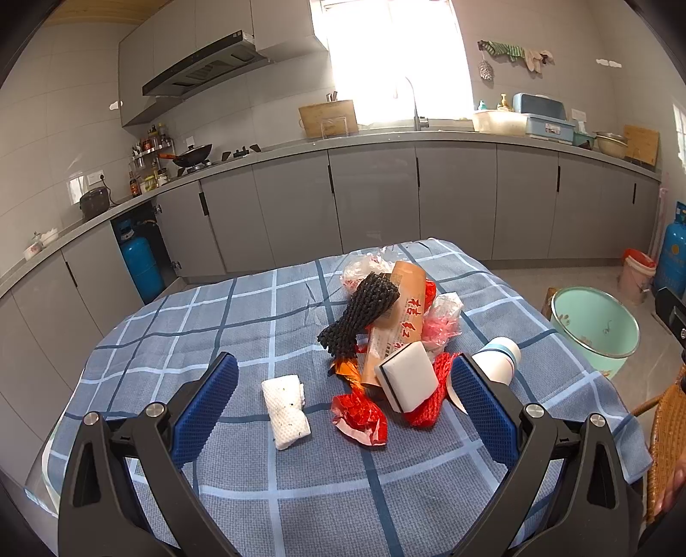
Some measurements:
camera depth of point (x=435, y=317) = 0.32 metres
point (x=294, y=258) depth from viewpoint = 1.52 metres
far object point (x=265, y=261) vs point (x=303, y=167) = point (x=265, y=261)
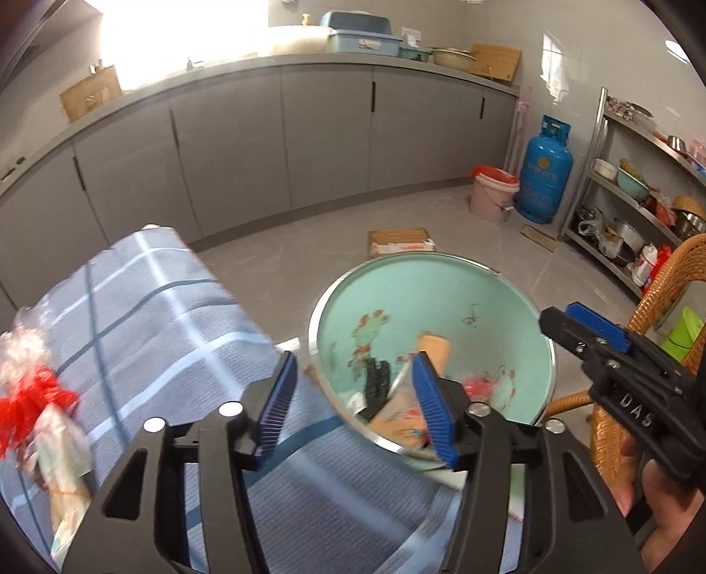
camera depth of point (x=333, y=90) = 0.88 metres
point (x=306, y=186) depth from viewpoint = 1.14 metres
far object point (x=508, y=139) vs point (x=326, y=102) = point (x=508, y=139)
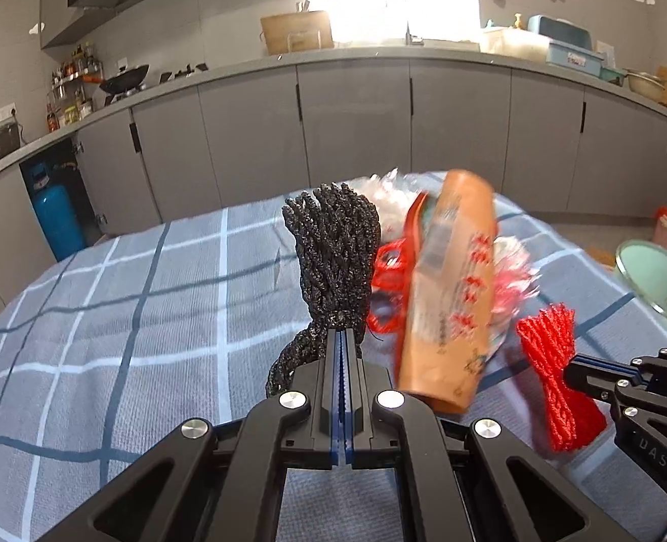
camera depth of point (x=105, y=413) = 0.19 metres
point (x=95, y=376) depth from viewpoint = 0.22 metres
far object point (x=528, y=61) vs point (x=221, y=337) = point (x=528, y=61)
